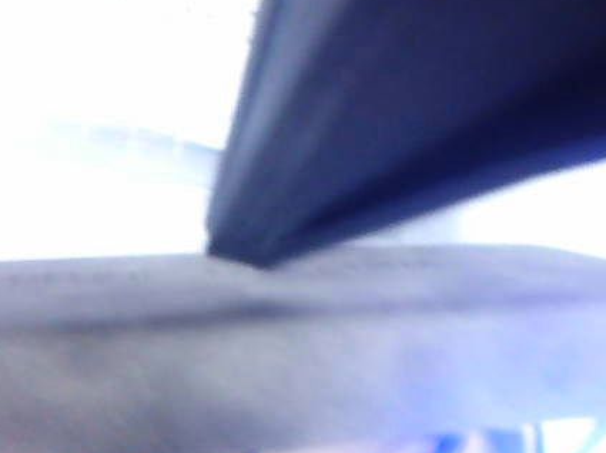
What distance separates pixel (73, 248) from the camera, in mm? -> 145 millimetres.
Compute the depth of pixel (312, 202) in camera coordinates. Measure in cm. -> 7 centimetres.
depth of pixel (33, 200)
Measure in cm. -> 14 centimetres.
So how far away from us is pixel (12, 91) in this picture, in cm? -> 14 centimetres.
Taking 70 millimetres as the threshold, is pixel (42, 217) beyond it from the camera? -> Yes.
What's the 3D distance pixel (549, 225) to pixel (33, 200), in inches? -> 5 inches.
